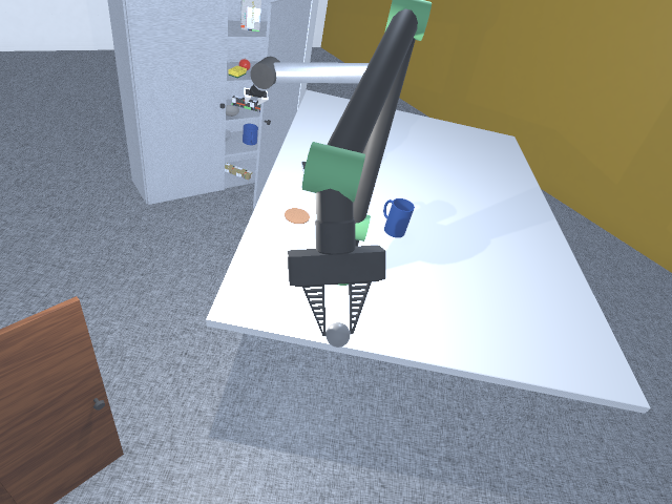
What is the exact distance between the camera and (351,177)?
609 millimetres

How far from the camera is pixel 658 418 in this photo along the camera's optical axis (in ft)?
6.40

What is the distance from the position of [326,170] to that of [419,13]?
48.3 centimetres

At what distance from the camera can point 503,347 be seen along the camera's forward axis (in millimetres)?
1223

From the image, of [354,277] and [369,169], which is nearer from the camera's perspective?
[354,277]

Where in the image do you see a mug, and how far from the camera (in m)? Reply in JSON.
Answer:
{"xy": [398, 216], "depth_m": 1.462}

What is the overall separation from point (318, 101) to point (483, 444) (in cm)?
179.4

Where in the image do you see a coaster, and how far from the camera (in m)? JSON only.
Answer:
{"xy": [296, 215], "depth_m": 1.499}

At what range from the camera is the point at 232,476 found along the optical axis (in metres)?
1.44

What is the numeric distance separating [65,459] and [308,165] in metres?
1.17

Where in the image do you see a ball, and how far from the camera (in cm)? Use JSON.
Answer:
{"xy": [337, 334], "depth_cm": 68.2}

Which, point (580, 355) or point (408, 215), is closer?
point (580, 355)

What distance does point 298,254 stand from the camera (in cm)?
65.2

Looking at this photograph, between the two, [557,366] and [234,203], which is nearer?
[557,366]

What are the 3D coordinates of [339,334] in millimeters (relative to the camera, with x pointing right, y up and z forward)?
(6, -129, 683)

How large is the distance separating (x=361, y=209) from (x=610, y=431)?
1.58m

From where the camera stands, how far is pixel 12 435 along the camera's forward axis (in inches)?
40.07

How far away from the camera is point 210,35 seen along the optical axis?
80.07 inches

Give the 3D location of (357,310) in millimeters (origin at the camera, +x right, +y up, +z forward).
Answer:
(34, -93, 694)

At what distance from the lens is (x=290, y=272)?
645mm
